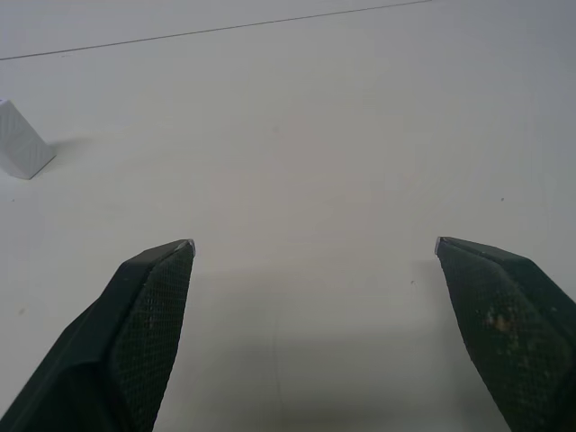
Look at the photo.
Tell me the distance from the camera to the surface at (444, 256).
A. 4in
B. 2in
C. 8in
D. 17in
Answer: A
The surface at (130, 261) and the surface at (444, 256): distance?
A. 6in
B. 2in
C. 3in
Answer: C
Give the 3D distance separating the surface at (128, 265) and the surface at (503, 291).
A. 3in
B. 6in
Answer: A
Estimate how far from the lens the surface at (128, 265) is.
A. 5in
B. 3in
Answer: B
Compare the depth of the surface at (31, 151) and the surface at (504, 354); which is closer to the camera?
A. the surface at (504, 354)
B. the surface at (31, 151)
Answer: A
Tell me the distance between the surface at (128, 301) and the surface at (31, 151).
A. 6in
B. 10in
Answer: A
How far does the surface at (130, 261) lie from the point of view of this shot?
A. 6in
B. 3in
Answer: B
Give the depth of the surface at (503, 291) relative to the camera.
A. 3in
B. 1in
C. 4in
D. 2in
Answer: A
